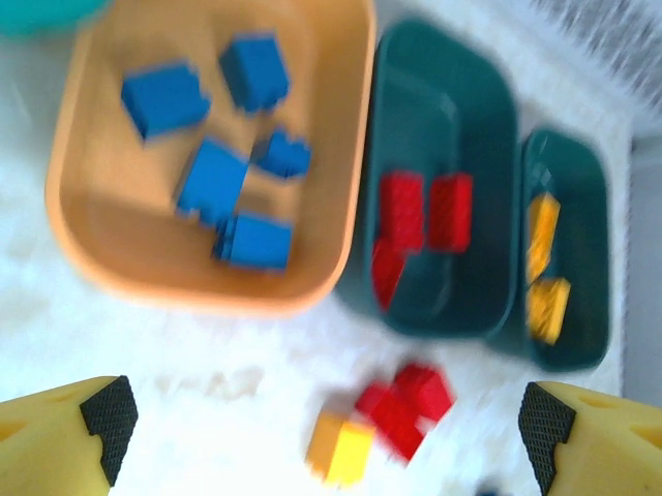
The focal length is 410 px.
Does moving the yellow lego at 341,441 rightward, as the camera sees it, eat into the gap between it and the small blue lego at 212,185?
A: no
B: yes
A
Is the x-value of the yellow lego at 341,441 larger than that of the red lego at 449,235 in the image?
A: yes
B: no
B
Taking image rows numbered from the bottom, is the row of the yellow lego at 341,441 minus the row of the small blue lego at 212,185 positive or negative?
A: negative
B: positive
A
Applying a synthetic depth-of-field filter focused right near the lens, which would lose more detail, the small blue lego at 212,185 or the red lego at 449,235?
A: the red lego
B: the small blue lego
A
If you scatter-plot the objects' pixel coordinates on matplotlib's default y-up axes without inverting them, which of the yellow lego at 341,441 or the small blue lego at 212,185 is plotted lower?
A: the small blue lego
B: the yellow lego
A
